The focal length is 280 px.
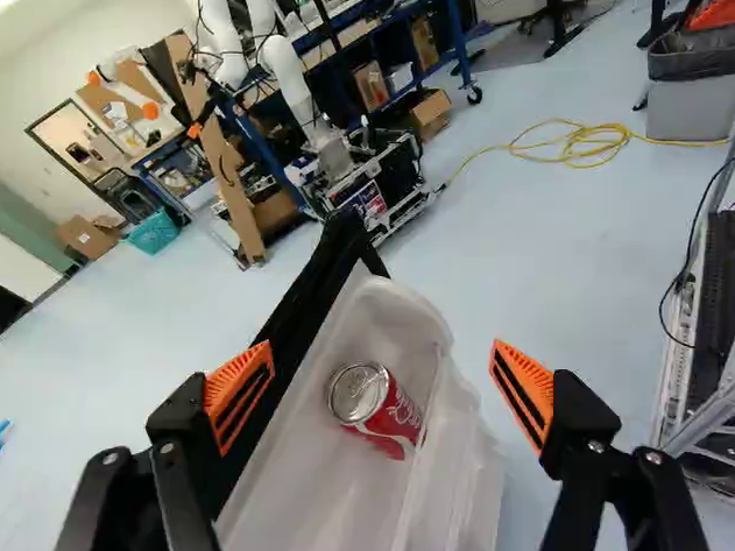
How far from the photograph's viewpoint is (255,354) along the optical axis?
15.8 centimetres

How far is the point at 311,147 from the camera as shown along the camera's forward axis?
142.2 centimetres

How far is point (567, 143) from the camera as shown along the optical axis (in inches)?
59.45

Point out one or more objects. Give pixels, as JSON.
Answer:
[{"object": "cloudy white plastic bin", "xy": [331, 493]}, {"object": "shiny red metal can", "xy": [390, 419]}]

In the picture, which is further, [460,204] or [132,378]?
[132,378]

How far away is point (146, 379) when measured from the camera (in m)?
1.735

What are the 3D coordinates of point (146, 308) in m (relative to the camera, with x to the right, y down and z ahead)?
(-1.962, 0.293, 2.518)

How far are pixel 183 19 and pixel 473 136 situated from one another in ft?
16.808

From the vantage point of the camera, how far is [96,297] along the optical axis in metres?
3.411

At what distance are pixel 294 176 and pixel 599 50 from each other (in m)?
2.619

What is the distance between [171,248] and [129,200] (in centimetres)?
84.6

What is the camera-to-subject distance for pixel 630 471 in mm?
92

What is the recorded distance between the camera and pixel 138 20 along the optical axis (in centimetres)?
415.3

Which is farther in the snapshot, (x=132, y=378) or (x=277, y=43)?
(x=132, y=378)

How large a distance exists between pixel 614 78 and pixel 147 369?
3576 millimetres

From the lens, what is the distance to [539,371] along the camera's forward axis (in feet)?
0.450

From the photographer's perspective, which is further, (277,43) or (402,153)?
(402,153)

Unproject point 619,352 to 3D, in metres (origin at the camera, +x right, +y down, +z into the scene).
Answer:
(0.729, 0.223, 0.758)
